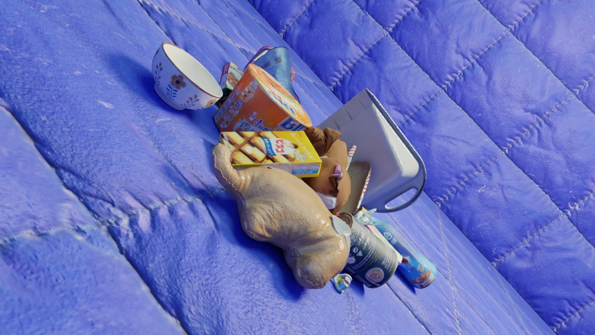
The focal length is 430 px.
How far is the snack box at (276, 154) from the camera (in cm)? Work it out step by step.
Edges: (231, 155), (318, 156)
True size: about 13.3 cm
Size in the image = sqrt((318 - 231)^2 + (156 - 155)^2) = 87 px
Distance = focal length * true size / size in the image = 430 * 13.3 / 87 = 65.7 cm
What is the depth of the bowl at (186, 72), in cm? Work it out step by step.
Edges: (155, 53), (213, 104)
True size: about 11.7 cm
Size in the image = sqrt((213 - 155)^2 + (104 - 53)^2) = 77 px
Distance = focal length * true size / size in the image = 430 * 11.7 / 77 = 65.3 cm
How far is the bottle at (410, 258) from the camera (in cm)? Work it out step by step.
Edges: (358, 210), (431, 283)
True size: about 22.0 cm
Size in the image = sqrt((431 - 358)^2 + (283 - 210)^2) = 103 px
Distance = focal length * true size / size in the image = 430 * 22.0 / 103 = 91.8 cm
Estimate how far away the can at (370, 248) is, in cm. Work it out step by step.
Edges: (338, 216), (397, 265)
True size: about 12.4 cm
Size in the image = sqrt((397 - 338)^2 + (265 - 216)^2) = 77 px
Distance = focal length * true size / size in the image = 430 * 12.4 / 77 = 69.2 cm
